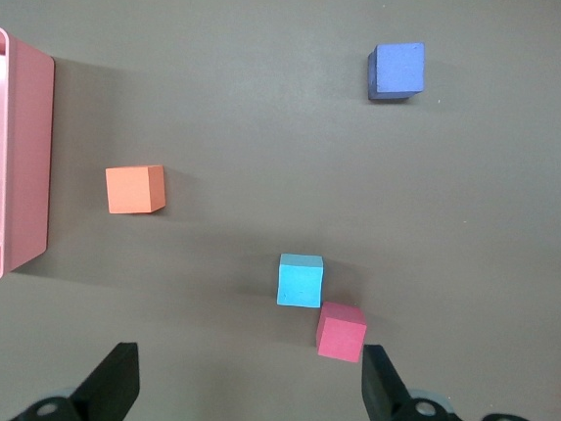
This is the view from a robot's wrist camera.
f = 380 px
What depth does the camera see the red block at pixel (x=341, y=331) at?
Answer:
53.2 centimetres
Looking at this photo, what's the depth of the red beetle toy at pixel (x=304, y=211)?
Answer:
No red beetle toy in this image
